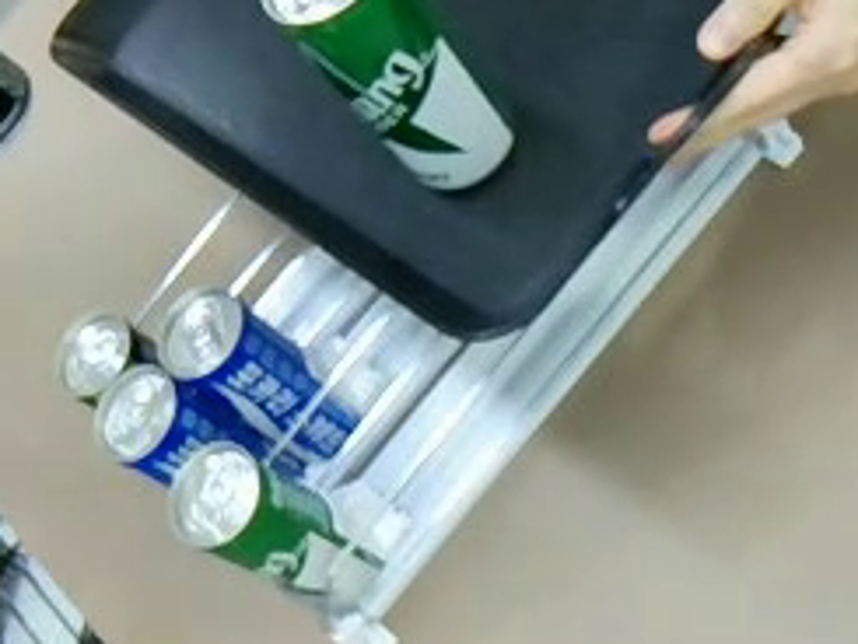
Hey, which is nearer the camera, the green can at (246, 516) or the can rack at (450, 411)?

the green can

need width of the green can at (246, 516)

2 inches

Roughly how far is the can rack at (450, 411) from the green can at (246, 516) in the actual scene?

7 inches

